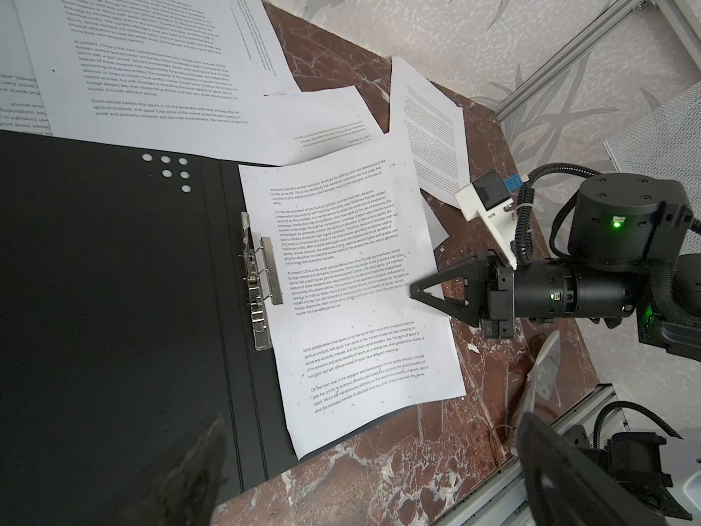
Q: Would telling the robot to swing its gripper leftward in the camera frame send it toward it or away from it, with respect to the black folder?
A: Toward it
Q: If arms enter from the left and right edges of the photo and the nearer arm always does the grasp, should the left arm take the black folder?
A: Yes
